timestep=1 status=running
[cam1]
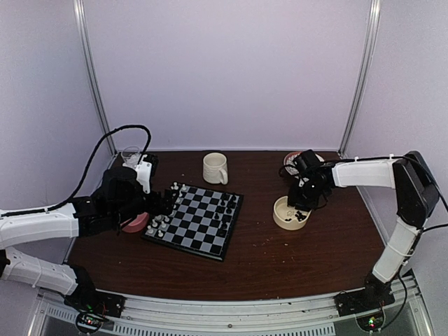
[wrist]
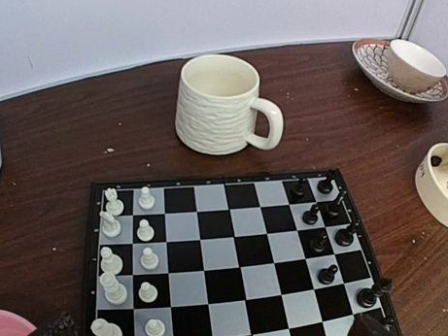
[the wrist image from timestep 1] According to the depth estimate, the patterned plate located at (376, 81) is 505 mm from the camera.
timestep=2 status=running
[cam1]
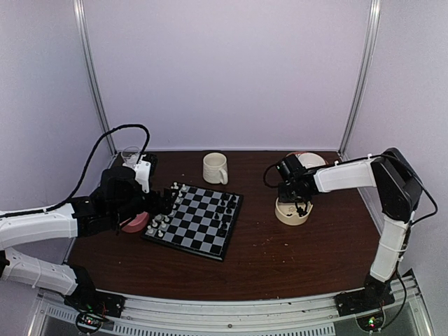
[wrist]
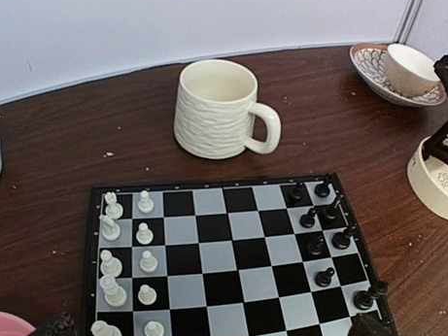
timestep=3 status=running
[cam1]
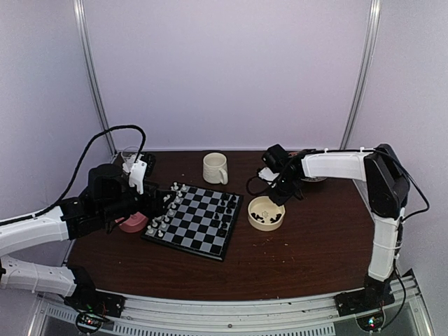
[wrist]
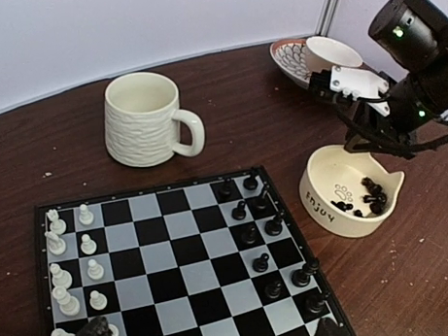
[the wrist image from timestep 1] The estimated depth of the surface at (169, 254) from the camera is 287 mm.
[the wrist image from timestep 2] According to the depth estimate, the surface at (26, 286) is 264 mm from the camera.
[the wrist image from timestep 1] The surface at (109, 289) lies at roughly 246 mm from the camera.
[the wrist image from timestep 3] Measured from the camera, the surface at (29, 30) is 421 mm away.
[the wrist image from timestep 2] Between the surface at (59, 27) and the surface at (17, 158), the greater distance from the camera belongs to the surface at (59, 27).
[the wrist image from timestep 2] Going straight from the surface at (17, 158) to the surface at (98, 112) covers 132 mm.
